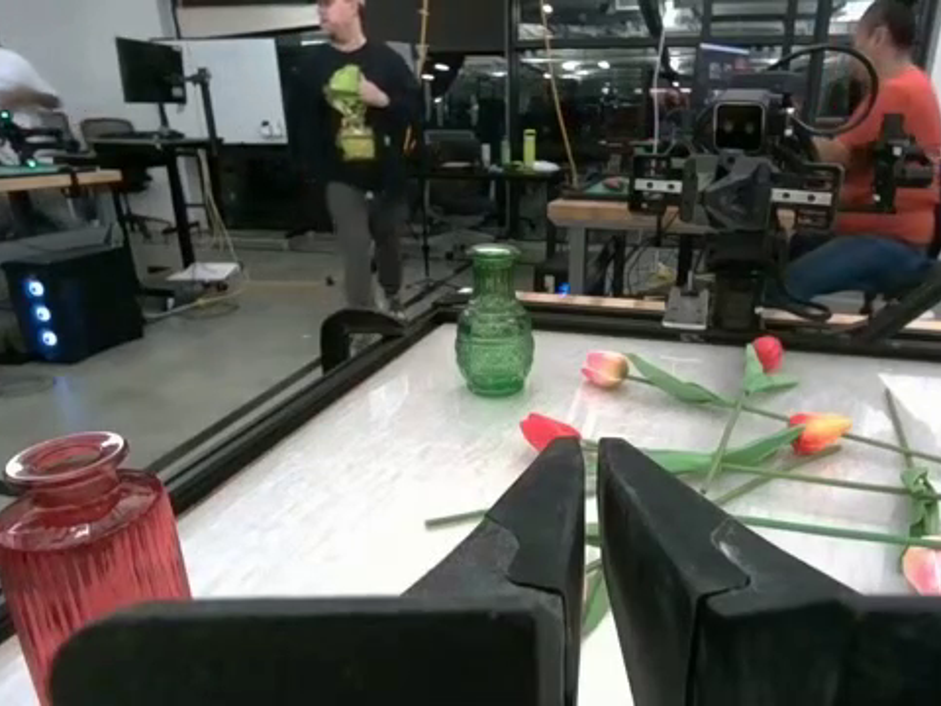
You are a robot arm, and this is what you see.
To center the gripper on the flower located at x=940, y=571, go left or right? right
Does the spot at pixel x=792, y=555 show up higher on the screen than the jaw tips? no
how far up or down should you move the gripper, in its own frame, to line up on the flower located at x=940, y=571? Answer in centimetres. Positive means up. -15.5
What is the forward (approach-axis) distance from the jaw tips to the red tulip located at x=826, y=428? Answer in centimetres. 33.3
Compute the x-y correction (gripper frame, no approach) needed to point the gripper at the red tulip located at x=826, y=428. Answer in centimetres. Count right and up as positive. [21.1, -15.5]
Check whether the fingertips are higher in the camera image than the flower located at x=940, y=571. yes
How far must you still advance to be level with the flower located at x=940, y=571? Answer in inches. 6.6
